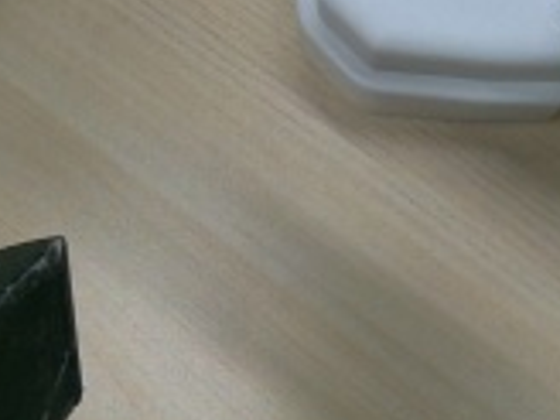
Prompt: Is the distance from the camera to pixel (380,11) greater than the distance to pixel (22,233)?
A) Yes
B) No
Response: B) No

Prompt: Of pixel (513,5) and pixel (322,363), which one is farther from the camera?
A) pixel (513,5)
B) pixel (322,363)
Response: B) pixel (322,363)

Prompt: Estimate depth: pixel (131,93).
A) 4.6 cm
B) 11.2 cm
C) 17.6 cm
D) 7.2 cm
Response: C) 17.6 cm

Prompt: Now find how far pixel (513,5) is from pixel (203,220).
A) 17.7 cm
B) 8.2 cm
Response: B) 8.2 cm

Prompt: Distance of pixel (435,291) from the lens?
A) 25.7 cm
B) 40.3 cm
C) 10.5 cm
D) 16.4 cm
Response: D) 16.4 cm

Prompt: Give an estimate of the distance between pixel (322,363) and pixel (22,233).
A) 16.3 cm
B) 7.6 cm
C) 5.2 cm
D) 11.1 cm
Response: B) 7.6 cm

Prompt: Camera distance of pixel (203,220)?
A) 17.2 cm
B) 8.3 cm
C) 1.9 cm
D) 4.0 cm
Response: A) 17.2 cm

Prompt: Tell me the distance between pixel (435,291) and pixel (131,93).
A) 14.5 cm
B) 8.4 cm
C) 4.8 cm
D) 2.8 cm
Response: B) 8.4 cm

